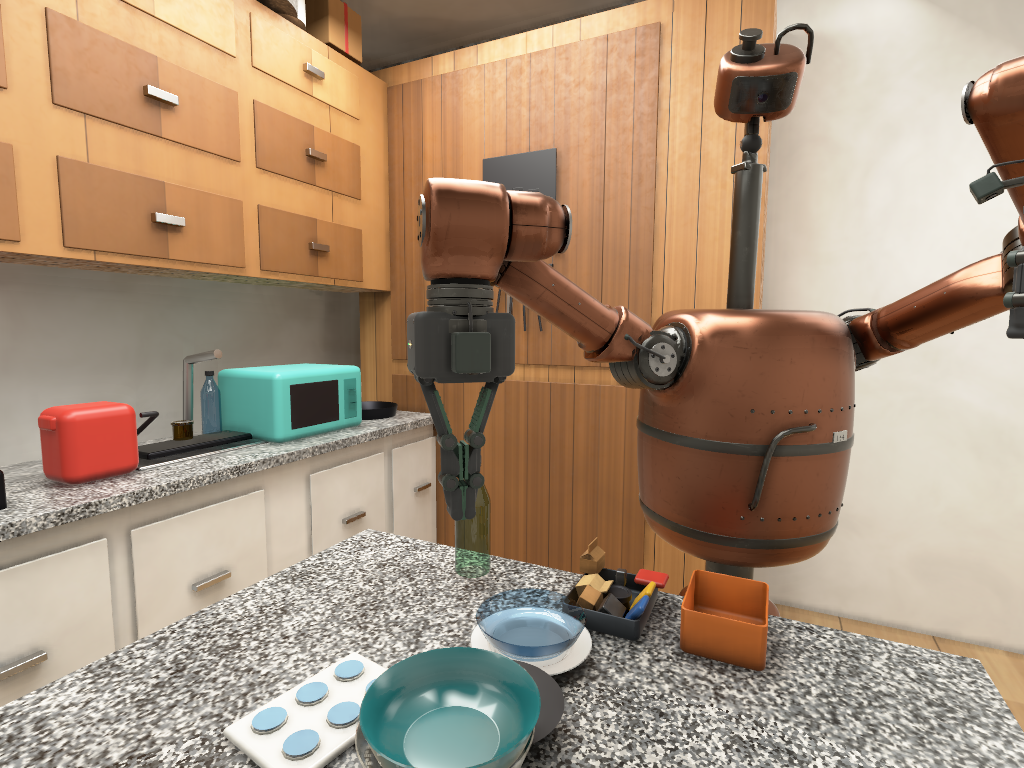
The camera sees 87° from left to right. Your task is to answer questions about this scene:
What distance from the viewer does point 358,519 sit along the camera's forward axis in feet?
7.705

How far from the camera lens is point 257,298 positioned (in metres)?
2.831

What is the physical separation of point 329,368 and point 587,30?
1838 mm

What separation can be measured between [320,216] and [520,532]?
177.5 centimetres

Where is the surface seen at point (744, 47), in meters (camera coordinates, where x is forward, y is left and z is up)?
(0.970, -0.420, 0.608)

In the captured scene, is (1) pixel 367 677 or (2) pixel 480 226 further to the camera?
(1) pixel 367 677

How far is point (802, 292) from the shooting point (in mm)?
2494

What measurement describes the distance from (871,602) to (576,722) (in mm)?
2529

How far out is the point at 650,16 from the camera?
2.210m

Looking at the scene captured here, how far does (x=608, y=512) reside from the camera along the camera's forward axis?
8.099 ft

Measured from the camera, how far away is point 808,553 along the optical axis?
39.40 inches

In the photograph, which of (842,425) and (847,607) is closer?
(842,425)

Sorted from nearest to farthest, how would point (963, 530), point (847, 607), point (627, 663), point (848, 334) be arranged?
point (627, 663), point (848, 334), point (963, 530), point (847, 607)

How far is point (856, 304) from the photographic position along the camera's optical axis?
2.405 metres

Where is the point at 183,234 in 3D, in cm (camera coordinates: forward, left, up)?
(187.6, 114.8, 52.3)

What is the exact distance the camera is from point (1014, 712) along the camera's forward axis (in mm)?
1912

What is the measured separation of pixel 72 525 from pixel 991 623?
338.0cm

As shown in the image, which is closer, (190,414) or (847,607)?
(190,414)

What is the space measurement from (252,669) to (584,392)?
1.915m

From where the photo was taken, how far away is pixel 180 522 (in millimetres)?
1635

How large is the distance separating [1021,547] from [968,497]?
26.4cm

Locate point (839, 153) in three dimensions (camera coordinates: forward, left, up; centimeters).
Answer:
(238.3, -145.4, 102.4)

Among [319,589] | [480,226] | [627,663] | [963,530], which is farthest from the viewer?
[963,530]
